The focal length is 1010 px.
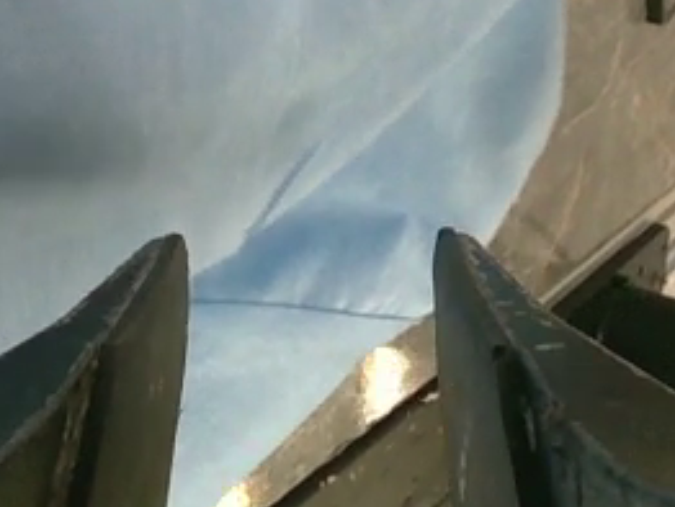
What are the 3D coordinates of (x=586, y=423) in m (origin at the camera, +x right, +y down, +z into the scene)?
(0.019, 0.013, 0.081)

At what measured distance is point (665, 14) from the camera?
0.55m

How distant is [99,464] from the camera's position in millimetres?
87

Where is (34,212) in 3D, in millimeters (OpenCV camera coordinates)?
(-56, -8, 185)

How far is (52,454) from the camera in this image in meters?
0.08

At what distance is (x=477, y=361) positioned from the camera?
0.10 m

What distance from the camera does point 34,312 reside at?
0.19m

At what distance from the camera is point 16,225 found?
18.3 centimetres

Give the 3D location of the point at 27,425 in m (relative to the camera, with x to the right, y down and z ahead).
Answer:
(-0.024, 0.013, 0.079)

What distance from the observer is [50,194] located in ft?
0.61

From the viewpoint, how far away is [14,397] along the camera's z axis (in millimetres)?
87

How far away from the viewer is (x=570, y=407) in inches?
3.35
